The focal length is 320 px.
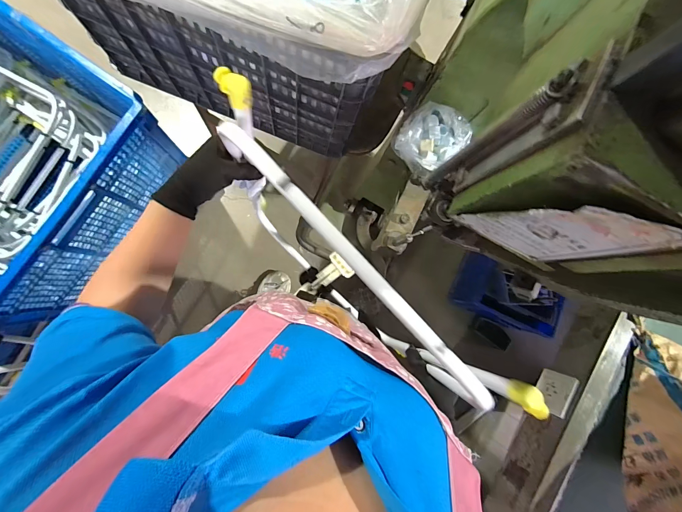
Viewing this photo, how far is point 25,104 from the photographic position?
1.104m

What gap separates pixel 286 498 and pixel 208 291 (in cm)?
133.7

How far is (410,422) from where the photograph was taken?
0.258m

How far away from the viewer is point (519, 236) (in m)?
0.221

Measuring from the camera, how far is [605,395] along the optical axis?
26.88 inches

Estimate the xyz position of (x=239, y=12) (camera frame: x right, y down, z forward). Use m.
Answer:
(-0.124, -0.298, 0.393)

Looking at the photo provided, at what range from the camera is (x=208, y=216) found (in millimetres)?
1454

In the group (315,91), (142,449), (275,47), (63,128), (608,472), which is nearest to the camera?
(142,449)

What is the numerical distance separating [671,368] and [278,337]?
856 mm

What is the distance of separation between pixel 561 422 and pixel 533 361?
0.939 metres

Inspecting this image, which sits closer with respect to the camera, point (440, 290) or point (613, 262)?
point (613, 262)

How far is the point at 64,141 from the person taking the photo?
3.298ft

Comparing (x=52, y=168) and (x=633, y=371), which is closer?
(x=633, y=371)

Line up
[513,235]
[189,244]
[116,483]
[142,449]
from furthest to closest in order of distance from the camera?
[189,244] → [513,235] → [142,449] → [116,483]

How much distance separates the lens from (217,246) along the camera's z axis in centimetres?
149.8

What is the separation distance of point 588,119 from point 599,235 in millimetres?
73

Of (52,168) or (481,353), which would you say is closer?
(52,168)

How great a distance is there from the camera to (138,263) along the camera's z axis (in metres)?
0.382

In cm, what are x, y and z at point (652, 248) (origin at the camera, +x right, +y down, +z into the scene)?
(15.6, -0.4, 16.0)

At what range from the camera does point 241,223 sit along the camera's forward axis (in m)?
1.523

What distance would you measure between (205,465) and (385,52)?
1.563ft

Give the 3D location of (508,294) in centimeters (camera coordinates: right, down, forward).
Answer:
(67.9, 15.4, 130.1)

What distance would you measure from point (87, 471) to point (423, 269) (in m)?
1.495
